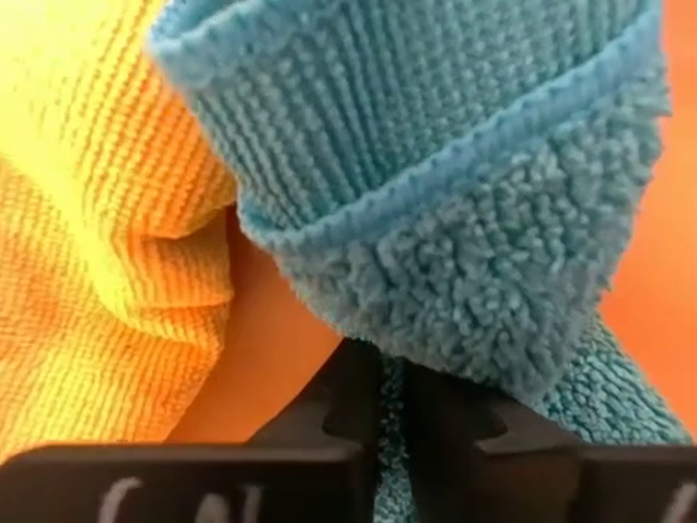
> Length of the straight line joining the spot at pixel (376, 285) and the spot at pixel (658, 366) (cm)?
about 8.4 cm
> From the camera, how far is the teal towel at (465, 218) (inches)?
about 2.9 in
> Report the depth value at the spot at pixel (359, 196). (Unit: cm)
about 7.4 cm
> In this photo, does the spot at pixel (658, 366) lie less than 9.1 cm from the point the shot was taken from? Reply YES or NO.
NO
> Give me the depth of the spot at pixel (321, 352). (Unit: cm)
about 12.4 cm
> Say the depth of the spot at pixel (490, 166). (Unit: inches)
about 2.8 in
